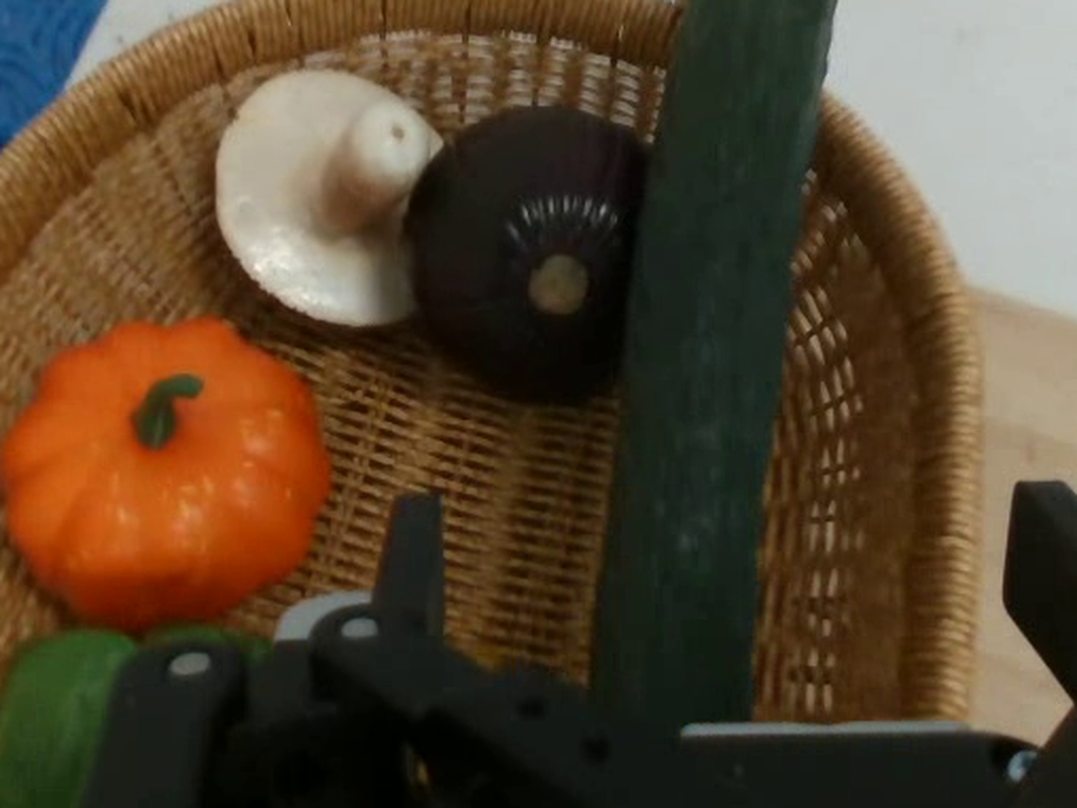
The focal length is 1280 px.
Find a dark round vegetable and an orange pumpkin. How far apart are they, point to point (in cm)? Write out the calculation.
Dark round vegetable: at (524, 266), depth ≈ 32.8 cm
Orange pumpkin: at (162, 467), depth ≈ 31.7 cm
Offset in the image plane ≈ 10.3 cm
Depth offset = 32.8 − 31.7 = 1.1 cm
Straight-line distance = √(offset in the image plane² + depth offset²) = √(10.3² + 1.1²) = 10.4 cm
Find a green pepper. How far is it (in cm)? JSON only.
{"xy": [47, 773], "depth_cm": 26.8}
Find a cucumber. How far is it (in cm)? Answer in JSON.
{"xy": [715, 317], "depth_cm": 29.4}
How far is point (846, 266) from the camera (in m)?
0.360
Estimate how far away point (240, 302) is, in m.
0.404
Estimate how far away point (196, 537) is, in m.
0.315
